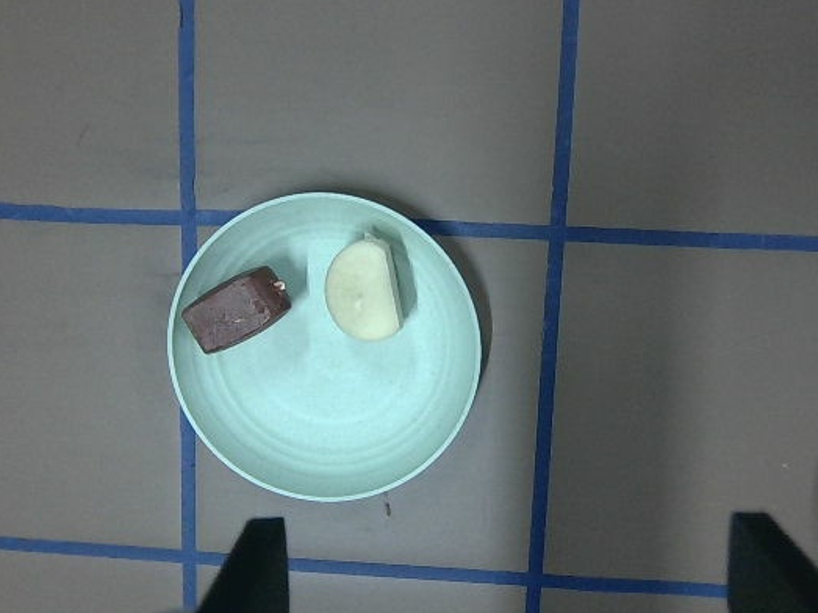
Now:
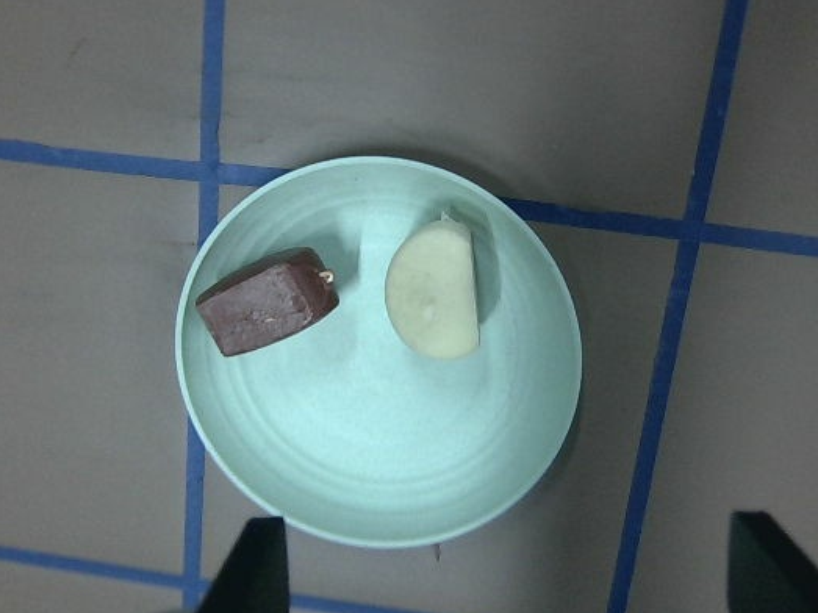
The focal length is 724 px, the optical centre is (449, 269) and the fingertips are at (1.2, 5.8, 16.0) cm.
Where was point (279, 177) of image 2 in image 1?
[240, 214]
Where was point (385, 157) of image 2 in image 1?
[318, 192]
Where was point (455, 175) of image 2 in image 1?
[372, 202]
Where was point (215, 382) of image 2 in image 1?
[200, 380]
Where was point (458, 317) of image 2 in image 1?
[381, 306]
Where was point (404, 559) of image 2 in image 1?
[359, 509]
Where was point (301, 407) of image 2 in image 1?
[269, 396]
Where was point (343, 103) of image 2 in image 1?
[286, 158]
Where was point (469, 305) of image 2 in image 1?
[389, 297]
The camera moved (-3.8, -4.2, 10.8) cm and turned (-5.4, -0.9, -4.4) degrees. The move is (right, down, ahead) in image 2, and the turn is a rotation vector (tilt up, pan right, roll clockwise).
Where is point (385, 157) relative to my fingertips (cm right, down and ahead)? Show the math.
Match in image 1: (318, 192)
Lens distortion: small
With the camera's turn undone = (318, 192) rotated by (5.4, 0.9, 4.4) degrees = (337, 113)
Parallax in x = 337 - 385 = -48 px
Pixels from centre = 337 - 449 = -112 px
Depth = (focal length * move right - pixels from centre * move ahead) / parallax = (724 * (-3.8) - (-112) * 10.8) / (-48) = (-2751.2 - (-1209.6)) / (-48) = -1541.6 / (-48) = 32.1 cm
Right of the camera = (x - centre x) * depth / focal length = (385 - 449) * 32.1 / 724 = -2.8 cm
Down from the camera = (y - centre y) * depth / focal length = (157 - 269) * 32.1 / 724 = -5.0 cm
Offset = (right, down, depth) - fingertips = (-2.8, -5.0, 32.1) - (1.2, 5.8, 16.0) = (-4.0, -10.8, 16.1) cm
Between the fingers? no
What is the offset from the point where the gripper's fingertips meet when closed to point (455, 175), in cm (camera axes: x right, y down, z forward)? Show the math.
Match in image 1: (372, 202)
Lens distortion: small
With the camera's turn undone = (372, 202) rotated by (5.4, 0.9, 4.4) degrees = (391, 127)
Parallax in x = 391 - 455 = -64 px
Pixels from centre = 391 - 449 = -58 px
Depth = (focal length * move right - pixels from centre * move ahead) / parallax = (724 * (-3.8) - (-58) * 10.8) / (-64) = (-2751.2 - (-626.4)) / (-64) = -2124.8 / (-64) = 33.2 cm
Right of the camera = (x - centre x) * depth / focal length = (455 - 449) * 33.2 / 724 = 0.3 cm
Down from the camera = (y - centre y) * depth / focal length = (175 - 269) * 33.2 / 724 = -4.3 cm
Offset = (right, down, depth) - fingertips = (0.3, -4.3, 33.2) - (1.2, 5.8, 16.0) = (-0.9, -10.1, 17.2) cm
Between the fingers? no
